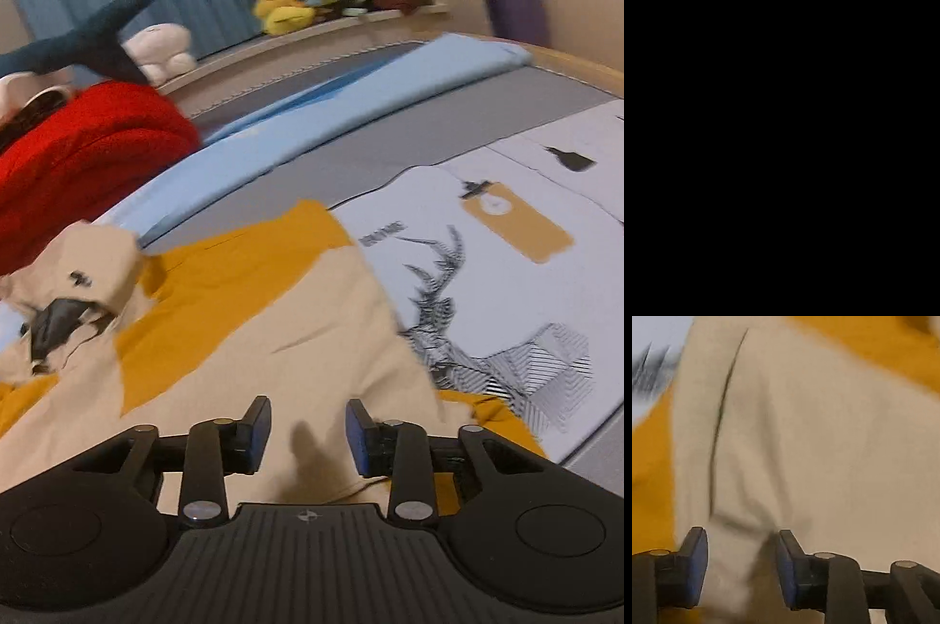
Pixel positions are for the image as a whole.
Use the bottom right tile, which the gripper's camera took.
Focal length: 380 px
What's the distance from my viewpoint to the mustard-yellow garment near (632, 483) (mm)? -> 142 mm
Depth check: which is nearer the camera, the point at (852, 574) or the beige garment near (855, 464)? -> The point at (852, 574)
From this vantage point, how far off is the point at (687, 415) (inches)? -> 6.5 in
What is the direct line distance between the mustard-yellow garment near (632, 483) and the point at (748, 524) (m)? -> 0.051 m
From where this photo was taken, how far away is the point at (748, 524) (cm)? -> 15.6 cm
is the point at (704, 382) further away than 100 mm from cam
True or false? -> True
